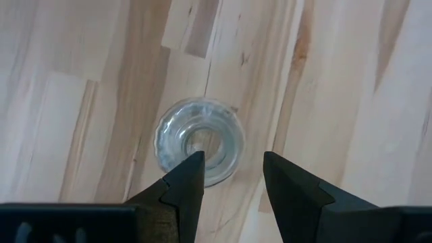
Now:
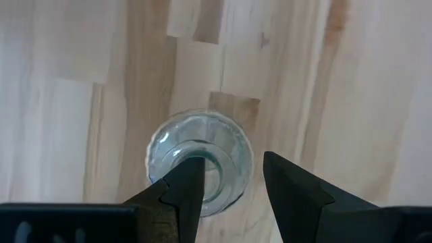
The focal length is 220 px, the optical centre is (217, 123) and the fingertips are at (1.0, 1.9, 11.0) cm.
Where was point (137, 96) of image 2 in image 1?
[128, 95]
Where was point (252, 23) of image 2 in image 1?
[235, 45]
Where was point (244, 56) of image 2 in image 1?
[227, 70]
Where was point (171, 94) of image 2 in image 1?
[160, 97]
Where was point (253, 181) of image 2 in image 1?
[232, 176]
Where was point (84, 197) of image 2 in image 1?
[62, 192]
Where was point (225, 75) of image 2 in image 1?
[209, 85]
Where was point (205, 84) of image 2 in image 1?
[191, 91]
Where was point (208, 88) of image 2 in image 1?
[194, 94]
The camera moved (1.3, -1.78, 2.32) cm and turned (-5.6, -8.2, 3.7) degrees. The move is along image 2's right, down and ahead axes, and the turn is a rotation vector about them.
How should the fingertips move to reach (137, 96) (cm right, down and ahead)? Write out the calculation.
Same point in image 1: (128, 95)
Lens distortion: small
Corrected for the turn = (128, 95) rotated by (5.6, 8.2, -3.7) degrees = (160, 79)
Shift in x = 160 − 137 = 23 px
Pixels from centre = 160 − 217 = -57 px
Depth = (focal length × move right − pixels from centre × move ahead) ÷ shift = (220 × 1.3 − (-57) × 2.32) ÷ 23 = (286 − (-132.24)) ÷ 23 = 418.24 ÷ 23 = 18.2 cm
Right of the camera = (x − centre x) × depth ÷ focal length = (137 − 217) × 18.2 ÷ 220 = -6.6 cm
Down from the camera = (y − centre y) × depth ÷ focal length = (96 − 123) × 18.2 ÷ 220 = -2.2 cm
From the fingertips = (right, down, depth) − fingertips = (-6.6, -2.2, 18.2) − (1.0, 1.9, 11.0) = (-7.6, -4.1, 7.2) cm
Would closing now pinch that exact spot? no
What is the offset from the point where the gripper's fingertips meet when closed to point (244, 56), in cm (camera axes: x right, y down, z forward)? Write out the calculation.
Same point in image 1: (227, 70)
Lens distortion: small
Corrected for the turn = (227, 70) rotated by (5.6, 8.2, -3.7) degrees = (255, 44)
Shift in y = 44 − 56 = -12 px
Pixels from centre = 44 − 123 = -79 px
Depth = (focal length × move down − pixels from centre × move ahead) ÷ shift = (220 × (-1.78) − (-79) × 2.32) ÷ (-12) = (-391.6 − (-183.28)) ÷ (-12) = -208.32 ÷ (-12) = 17.4 cm
Right of the camera = (x − centre x) × depth ÷ focal length = (244 − 217) × 17.4 ÷ 220 = 2.1 cm
Down from the camera = (y − centre y) × depth ÷ focal length = (56 − 123) × 17.4 ÷ 220 = -5.3 cm
From the fingertips = (right, down, depth) − fingertips = (2.1, -5.3, 17.4) − (1.0, 1.9, 11.0) = (1.1, -7.2, 6.4) cm
Would closing now pinch that exact spot? no
